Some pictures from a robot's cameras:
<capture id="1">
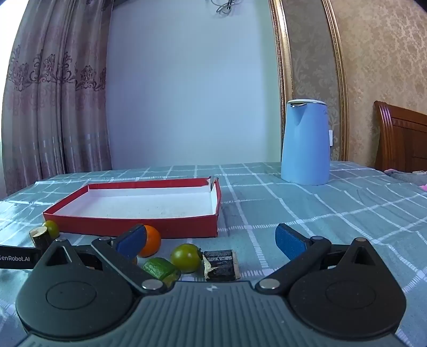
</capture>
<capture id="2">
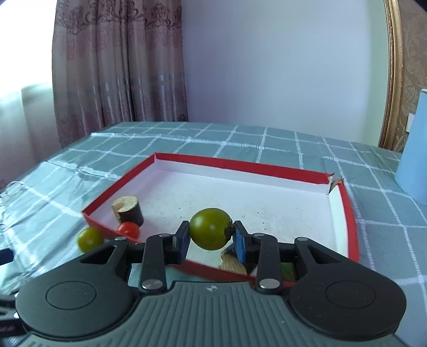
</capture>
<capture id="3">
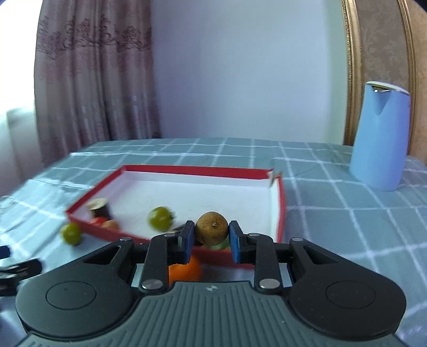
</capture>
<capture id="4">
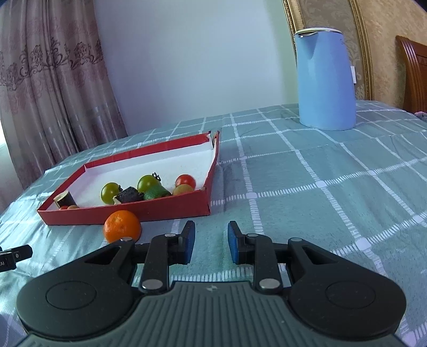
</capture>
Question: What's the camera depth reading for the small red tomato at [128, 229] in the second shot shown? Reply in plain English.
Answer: I'd estimate 20.3 cm.

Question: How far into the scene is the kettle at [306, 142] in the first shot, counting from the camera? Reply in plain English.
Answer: It's about 48.2 cm away.

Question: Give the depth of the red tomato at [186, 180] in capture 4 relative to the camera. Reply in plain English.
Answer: That's 26.2 cm.

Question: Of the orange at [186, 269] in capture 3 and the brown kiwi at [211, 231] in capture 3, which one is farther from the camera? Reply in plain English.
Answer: I think the orange.

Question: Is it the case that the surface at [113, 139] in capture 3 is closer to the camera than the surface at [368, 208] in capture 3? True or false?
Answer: false

